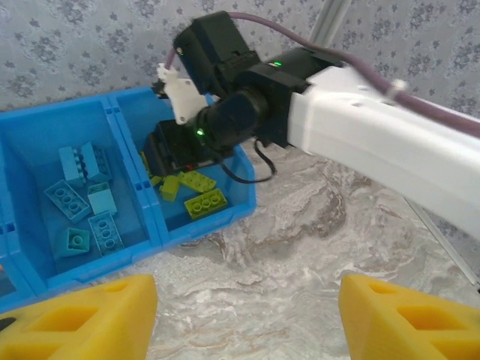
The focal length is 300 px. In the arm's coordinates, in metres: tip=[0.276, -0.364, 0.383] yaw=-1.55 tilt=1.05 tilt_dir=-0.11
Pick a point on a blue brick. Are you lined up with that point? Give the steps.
Blue brick: at (61, 193)
Going straight down, the gripper lands at: (187, 354)
Error right in the picture ≈ -0.214 m
Error up in the picture ≈ 0.205 m
Picture right, in the arm's axes = (cos(yaw), sin(yaw)) = (cos(-1.55), sin(-1.55)) = (0.021, -1.000)
Picture up, in the arm's axes = (-sin(yaw), cos(yaw)) = (1.000, 0.021)
Move = error right · picture right + error up · picture up = -0.214 · (0.021, -1.000) + 0.205 · (1.000, 0.021) = (0.201, 0.218) m
Goal = tip + move = (0.276, -0.364) + (0.201, 0.218) = (0.477, -0.146) m
Distance to move = √(0.201² + 0.218²) = 0.297 m
Lined up (within 0.02 m)? 0.297 ≥ 0.02, so no
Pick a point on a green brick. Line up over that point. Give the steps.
Green brick: at (211, 202)
Going straight down, the gripper lands at: (187, 354)
Error right in the picture ≈ 0.013 m
Error up in the picture ≈ 0.216 m
Picture right, in the arm's axes = (cos(yaw), sin(yaw)) = (cos(-1.55), sin(-1.55)) = (0.021, -1.000)
Picture up, in the arm's axes = (-sin(yaw), cos(yaw)) = (1.000, 0.021)
Move = error right · picture right + error up · picture up = 0.013 · (0.021, -1.000) + 0.216 · (1.000, 0.021) = (0.216, -0.008) m
Goal = tip + move = (0.276, -0.364) + (0.216, -0.008) = (0.492, -0.372) m
Distance to move = √(0.216² + (-0.008)²) = 0.216 m
Lined up already (within 0.02 m)? 0.216 ≥ 0.02, so no
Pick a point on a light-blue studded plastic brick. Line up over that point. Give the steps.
Light-blue studded plastic brick: at (97, 168)
Going straight down, the gripper lands at: (187, 354)
Error right in the picture ≈ -0.167 m
Error up in the picture ≈ 0.246 m
Picture right, in the arm's axes = (cos(yaw), sin(yaw)) = (cos(-1.55), sin(-1.55)) = (0.021, -1.000)
Picture up, in the arm's axes = (-sin(yaw), cos(yaw)) = (1.000, 0.021)
Move = error right · picture right + error up · picture up = -0.167 · (0.021, -1.000) + 0.246 · (1.000, 0.021) = (0.242, 0.172) m
Goal = tip + move = (0.276, -0.364) + (0.242, 0.172) = (0.518, -0.192) m
Distance to move = √(0.242² + 0.172²) = 0.297 m
Lined up already (within 0.02 m)? 0.297 ≥ 0.02, so no
